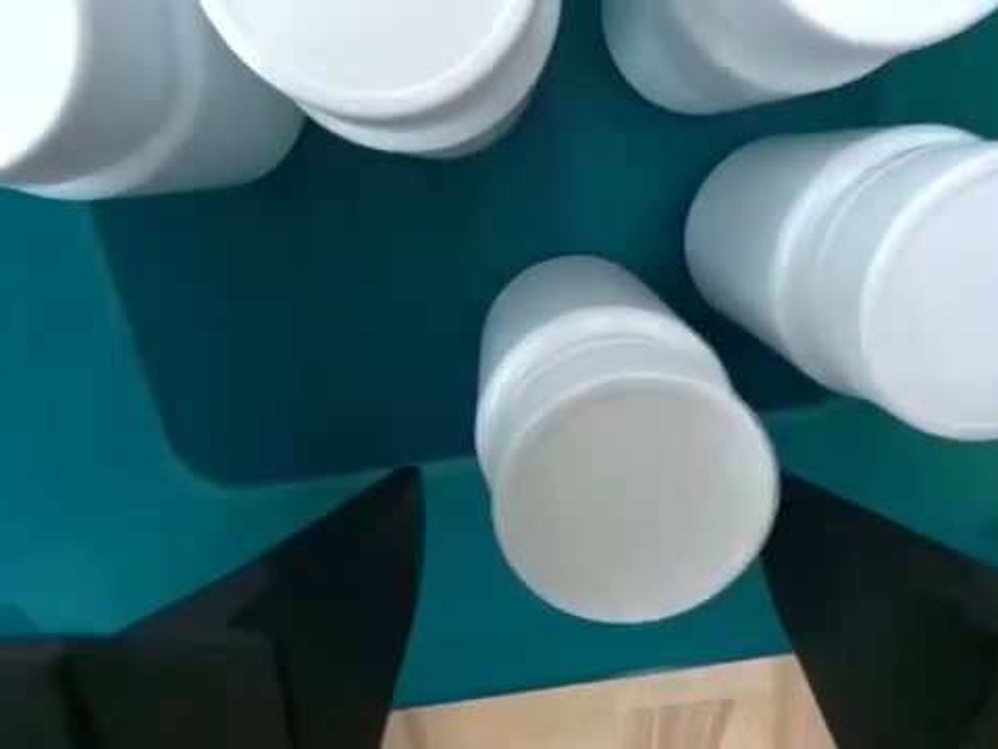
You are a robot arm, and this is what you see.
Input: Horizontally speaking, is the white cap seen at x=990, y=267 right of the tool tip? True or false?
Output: True
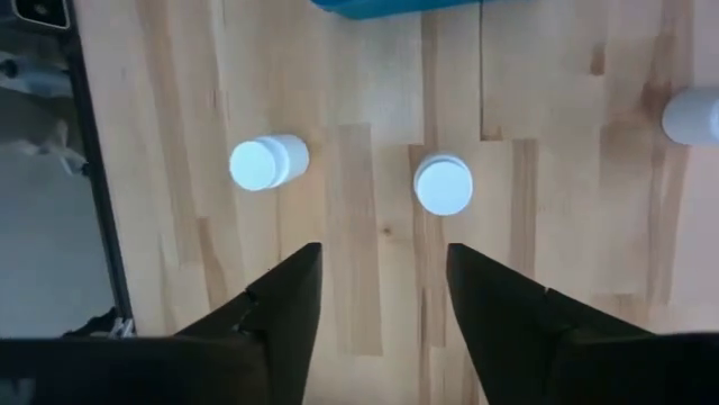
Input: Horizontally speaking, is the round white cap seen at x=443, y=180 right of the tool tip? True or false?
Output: True
